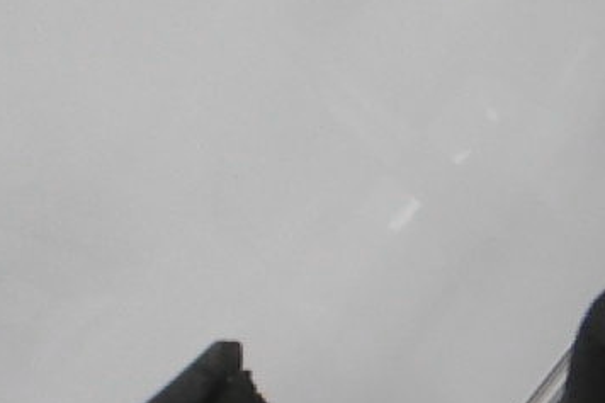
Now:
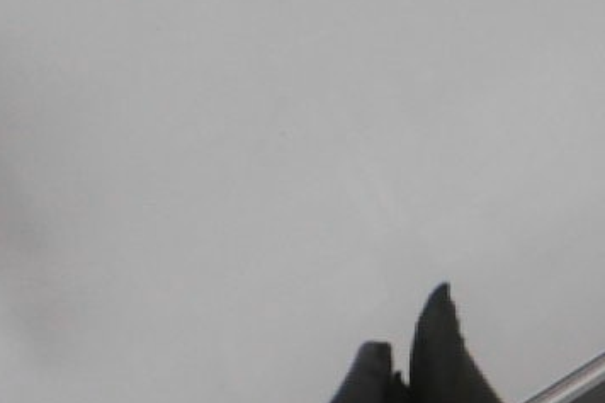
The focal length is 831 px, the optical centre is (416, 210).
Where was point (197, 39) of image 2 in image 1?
[100, 122]
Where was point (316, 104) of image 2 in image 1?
[259, 130]
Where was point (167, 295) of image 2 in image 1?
hidden
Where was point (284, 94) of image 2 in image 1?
[219, 135]
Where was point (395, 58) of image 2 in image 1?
[322, 45]
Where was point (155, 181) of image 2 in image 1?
[124, 280]
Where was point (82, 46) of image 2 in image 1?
out of view
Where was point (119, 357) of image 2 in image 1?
out of view
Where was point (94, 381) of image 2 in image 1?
out of view
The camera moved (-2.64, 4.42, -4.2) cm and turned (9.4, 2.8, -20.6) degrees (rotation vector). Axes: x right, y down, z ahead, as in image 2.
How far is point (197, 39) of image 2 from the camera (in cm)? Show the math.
In image 1: (100, 122)
Lens distortion: small
Without the rotation = (100, 122) rotated by (-9.4, -2.8, 20.6) degrees = (86, 142)
Parallax in x = 86 - 197 = -111 px
Pixels from centre = 86 - 416 = -330 px
Depth = (focal length * move right - pixels from centre * move ahead) / parallax = (831 * (-2.64) - (-330) * (-4.2)) / (-111) = (-2193.84 - 1386) / (-111) = -3579.84 / (-111) = 32.3 cm
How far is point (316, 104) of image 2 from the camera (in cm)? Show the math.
In image 1: (259, 130)
Lens distortion: small
Without the rotation = (259, 130) rotated by (-9.4, -2.8, 20.6) degrees = (233, 206)
Parallax in y = 206 - 104 = 102 px
Pixels from centre = 206 - 210 = -4 px
Depth = (focal length * move down - pixels from centre * move ahead) / parallax = (831 * 4.42 - (-4) * (-4.2)) / 102 = (3673.02 - 16.8) / 102 = 3656.22 / 102 = 35.8 cm
